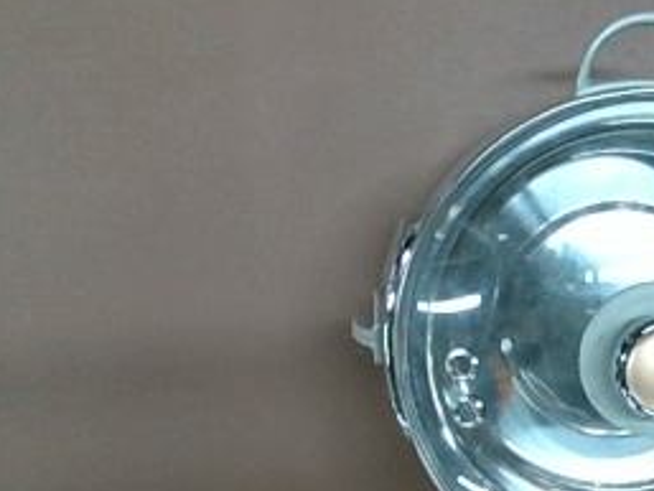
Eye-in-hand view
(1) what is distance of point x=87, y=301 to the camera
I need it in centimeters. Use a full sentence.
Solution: The camera is separated from point x=87, y=301 by 61.7 cm.
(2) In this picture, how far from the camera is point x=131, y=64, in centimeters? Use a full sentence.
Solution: From where the picture was taken, point x=131, y=64 is about 60.6 cm away.
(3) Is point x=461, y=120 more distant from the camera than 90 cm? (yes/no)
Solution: No
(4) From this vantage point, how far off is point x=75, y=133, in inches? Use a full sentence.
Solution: The camera is separated from point x=75, y=133 by 24.1 in.
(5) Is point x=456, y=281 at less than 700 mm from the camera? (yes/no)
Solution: Yes
